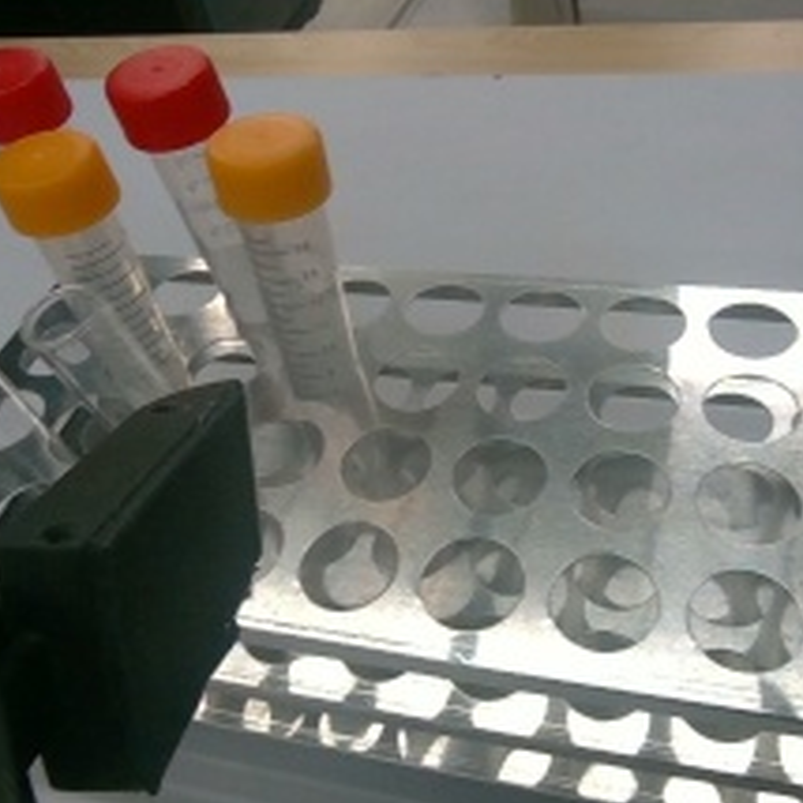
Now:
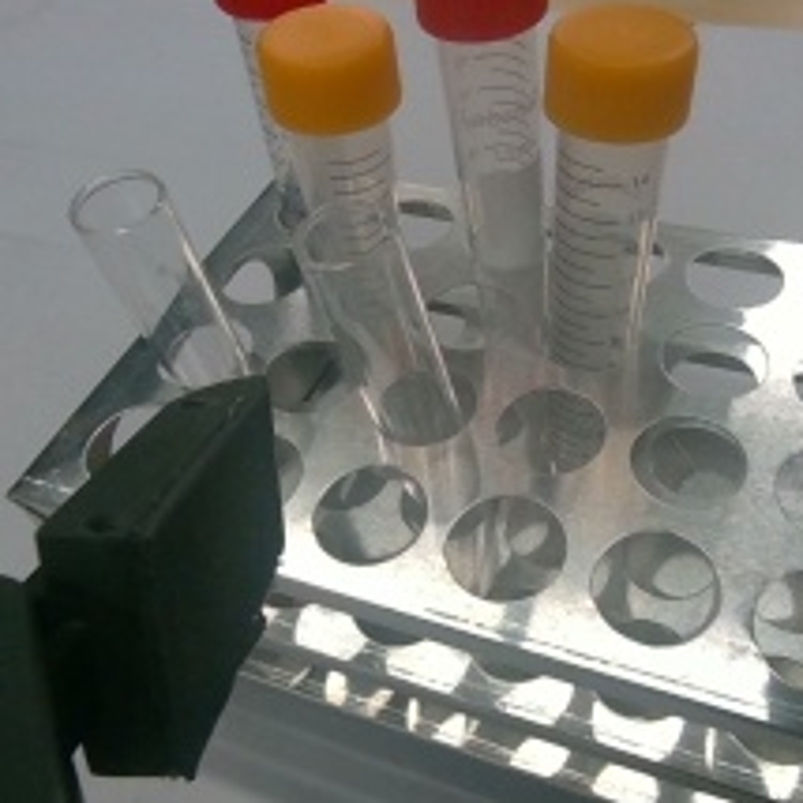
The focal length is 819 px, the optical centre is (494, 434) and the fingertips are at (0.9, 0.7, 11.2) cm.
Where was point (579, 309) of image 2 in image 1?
[295, 351]
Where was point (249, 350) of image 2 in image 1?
[44, 416]
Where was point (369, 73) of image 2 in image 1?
[82, 184]
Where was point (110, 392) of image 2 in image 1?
out of view
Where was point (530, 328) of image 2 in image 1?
[281, 371]
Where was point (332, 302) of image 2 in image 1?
[85, 371]
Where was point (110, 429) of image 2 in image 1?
out of view
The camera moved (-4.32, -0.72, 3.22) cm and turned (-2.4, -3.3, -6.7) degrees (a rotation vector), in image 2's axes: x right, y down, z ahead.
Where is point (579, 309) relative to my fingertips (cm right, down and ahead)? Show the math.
Same point in image 1: (295, 351)
Lens distortion: small
Corrected for the turn = (295, 351) rotated by (2.4, 3.3, 6.7) degrees = (356, 298)
Disparity in x = 356 − 579 = -223 px
Pixels from centre = 356 − 494 = -138 px
Depth = (focal length × move right − pixels from centre × move ahead) ÷ disparity = (819 × (-4.32) − (-138) × 3.22) ÷ (-223) = (-3538.08 − (-444.36)) ÷ (-223) = -3093.72 ÷ (-223) = 13.9 cm
Right of the camera = (x − centre x) × depth ÷ focal length = (579 − 494) × 13.9 ÷ 819 = 1.4 cm
Down from the camera = (y − centre y) × depth ÷ focal length = (309 − 434) × 13.9 ÷ 819 = -2.1 cm
From the fingertips = (right, down, depth) − fingertips = (1.4, -2.1, 13.9) − (0.9, 0.7, 11.2) = (0.5, -2.8, 2.7) cm
Between the fingers? no
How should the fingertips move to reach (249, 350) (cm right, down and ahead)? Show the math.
Same point in image 1: (44, 416)
Lens distortion: small
Corrected for the turn = (44, 416) rotated by (2.4, 3.3, 6.7) degrees = (109, 334)
Disparity in x = 109 − 249 = -140 px
Pixels from centre = 109 − 494 = -385 px
Depth = (focal length × move right − pixels from centre × move ahead) ÷ disparity = (819 × (-4.32) − (-385) × 3.22) ÷ (-140) = (-3538.08 − (-1239.7)) ÷ (-140) = -2298.38 ÷ (-140) = 16.4 cm
Right of the camera = (x − centre x) × depth ÷ focal length = (249 − 494) × 16.4 ÷ 819 = -4.9 cm
Down from the camera = (y − centre y) × depth ÷ focal length = (350 − 434) × 16.4 ÷ 819 = -1.7 cm
From the fingertips = (right, down, depth) − fingertips = (-4.9, -1.7, 16.4) − (0.9, 0.7, 11.2) = (-5.8, -2.4, 5.2) cm
Between the fingers? no
